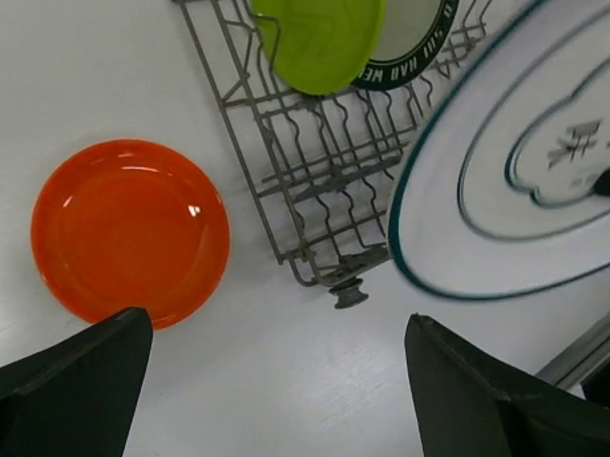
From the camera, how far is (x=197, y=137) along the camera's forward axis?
0.461 metres

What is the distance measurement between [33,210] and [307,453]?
31.7 centimetres

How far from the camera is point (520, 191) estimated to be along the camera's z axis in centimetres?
20.9

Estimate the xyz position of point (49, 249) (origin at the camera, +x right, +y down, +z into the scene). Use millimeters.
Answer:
(-189, 15, 380)

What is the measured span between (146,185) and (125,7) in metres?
0.152

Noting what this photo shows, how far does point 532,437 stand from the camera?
0.228 feet

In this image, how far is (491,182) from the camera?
0.198 metres

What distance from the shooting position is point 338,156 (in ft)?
1.707

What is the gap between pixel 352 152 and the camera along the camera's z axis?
1.737 ft

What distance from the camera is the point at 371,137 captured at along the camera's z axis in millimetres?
544

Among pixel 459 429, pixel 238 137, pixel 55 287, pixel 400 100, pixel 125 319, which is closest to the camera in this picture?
pixel 459 429

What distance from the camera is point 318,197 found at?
20.04 inches

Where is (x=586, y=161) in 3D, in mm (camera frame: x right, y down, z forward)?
(110, -26, 207)

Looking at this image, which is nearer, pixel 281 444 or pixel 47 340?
pixel 47 340

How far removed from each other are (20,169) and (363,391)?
36.3 centimetres

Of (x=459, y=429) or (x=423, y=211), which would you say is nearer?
(x=459, y=429)

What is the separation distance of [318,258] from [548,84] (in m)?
0.349

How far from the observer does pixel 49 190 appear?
38.2 centimetres

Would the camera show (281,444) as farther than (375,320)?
No

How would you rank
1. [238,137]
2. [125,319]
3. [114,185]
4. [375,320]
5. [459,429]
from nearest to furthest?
[459,429] < [125,319] < [114,185] < [238,137] < [375,320]

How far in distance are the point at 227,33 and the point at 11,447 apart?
1.484 ft

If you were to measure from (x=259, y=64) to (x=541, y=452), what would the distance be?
1.538 feet

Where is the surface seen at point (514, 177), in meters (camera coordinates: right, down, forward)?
(0.080, -0.019, 0.201)
